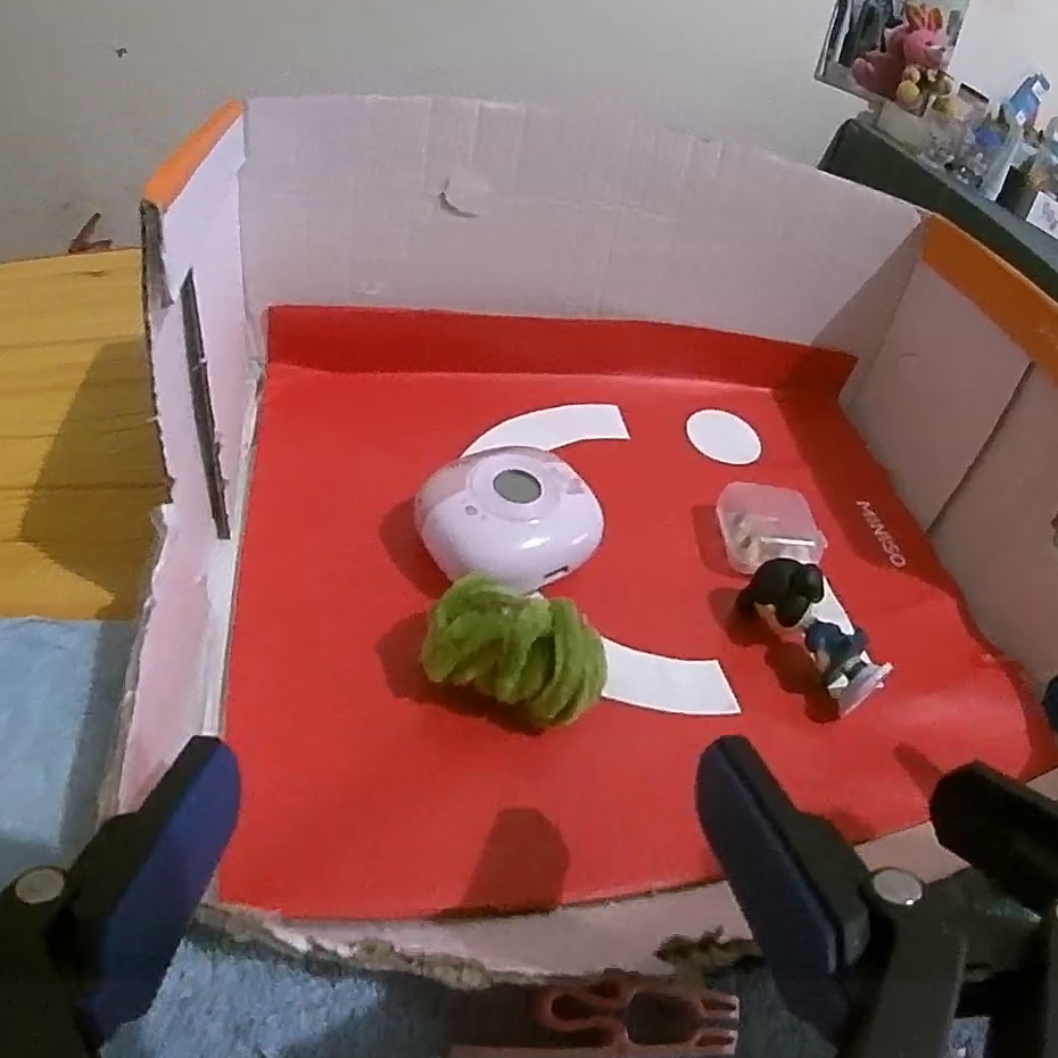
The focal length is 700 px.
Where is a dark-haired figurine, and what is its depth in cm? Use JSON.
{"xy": [808, 630], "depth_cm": 18.6}
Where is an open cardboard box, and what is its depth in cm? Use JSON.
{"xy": [580, 204], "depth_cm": 22.6}
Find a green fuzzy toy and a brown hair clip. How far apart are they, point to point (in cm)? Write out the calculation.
Green fuzzy toy: at (512, 659), depth ~ 15.5 cm
Brown hair clip: at (603, 1011), depth ~ 12.1 cm
Gap across the image ~ 7.4 cm
Depth gap = 15.5 - 12.1 = 3.4 cm
Straight-line distance = sqrt(gap across the image**2 + depth gap**2) = sqrt(7.4**2 + 3.4**2) = 8.1 cm
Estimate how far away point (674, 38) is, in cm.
90.5
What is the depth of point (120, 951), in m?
0.064
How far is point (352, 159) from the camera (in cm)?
20.2
